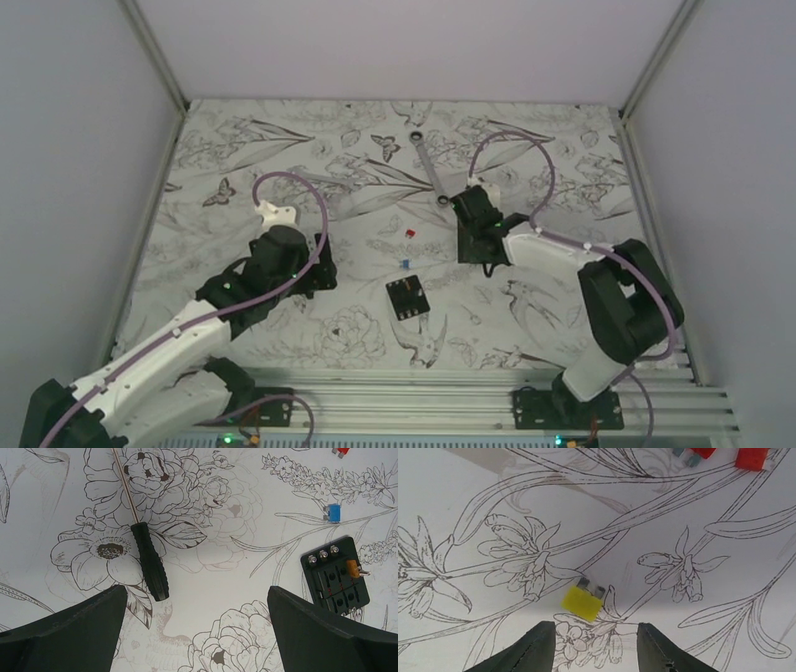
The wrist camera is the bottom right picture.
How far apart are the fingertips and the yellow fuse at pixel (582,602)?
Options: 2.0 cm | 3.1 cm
2.0 cm

